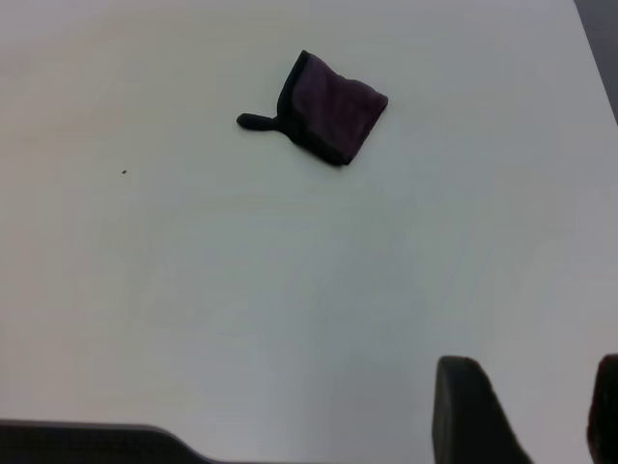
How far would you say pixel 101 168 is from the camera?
0.585m

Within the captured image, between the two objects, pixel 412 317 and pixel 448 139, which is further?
pixel 448 139

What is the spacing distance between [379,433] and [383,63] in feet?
1.374

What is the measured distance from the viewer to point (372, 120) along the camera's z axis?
2.045ft

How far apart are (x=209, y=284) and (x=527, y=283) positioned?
0.945 feet

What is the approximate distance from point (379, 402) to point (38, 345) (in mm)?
282

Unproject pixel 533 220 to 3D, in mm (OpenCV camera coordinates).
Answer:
(223, -16, 574)

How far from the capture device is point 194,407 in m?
0.465

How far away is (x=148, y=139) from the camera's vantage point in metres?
0.607

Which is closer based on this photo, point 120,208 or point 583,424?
point 583,424

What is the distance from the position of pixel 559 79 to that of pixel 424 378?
15.91 inches

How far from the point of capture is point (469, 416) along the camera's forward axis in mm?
98

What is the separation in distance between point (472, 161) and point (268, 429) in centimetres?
34.0

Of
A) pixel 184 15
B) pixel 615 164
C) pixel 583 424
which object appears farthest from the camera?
pixel 184 15

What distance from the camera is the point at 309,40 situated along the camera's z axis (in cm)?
69.7

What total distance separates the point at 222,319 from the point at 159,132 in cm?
22.3

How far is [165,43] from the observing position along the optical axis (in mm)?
682

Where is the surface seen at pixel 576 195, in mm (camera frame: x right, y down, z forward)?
(273, -41, 592)

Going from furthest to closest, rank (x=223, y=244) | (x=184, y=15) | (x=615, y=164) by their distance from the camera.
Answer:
(x=184, y=15) → (x=615, y=164) → (x=223, y=244)

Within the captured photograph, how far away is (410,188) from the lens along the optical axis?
589mm

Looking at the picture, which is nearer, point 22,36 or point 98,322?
point 98,322

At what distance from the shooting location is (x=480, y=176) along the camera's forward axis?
60.1cm

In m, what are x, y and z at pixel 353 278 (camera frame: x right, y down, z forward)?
(0.046, 0.038, 0.532)
